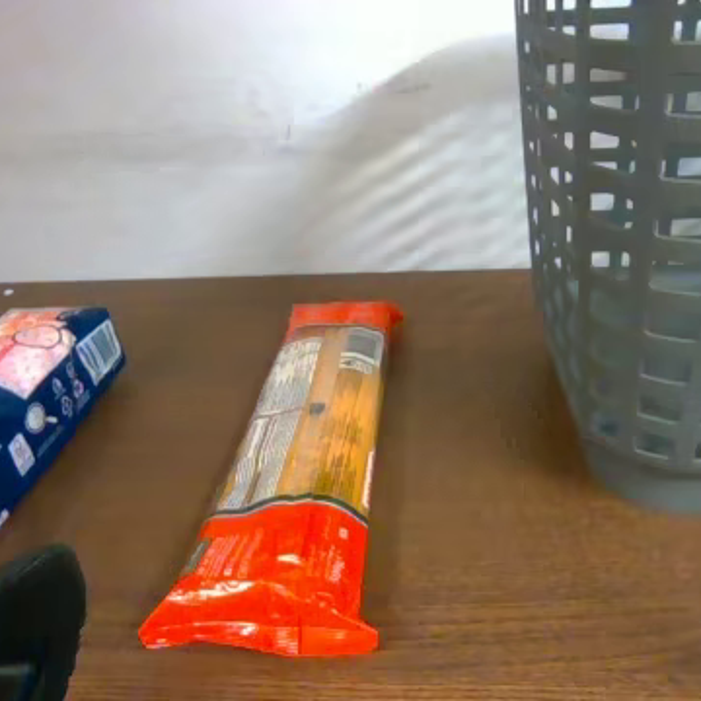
required lateral move for the orange packet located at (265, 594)	left
camera range to the orange packet (millimeters)	261
the orange packet vertical alignment error from the tool axis, hand camera (millimeters)	down by 133
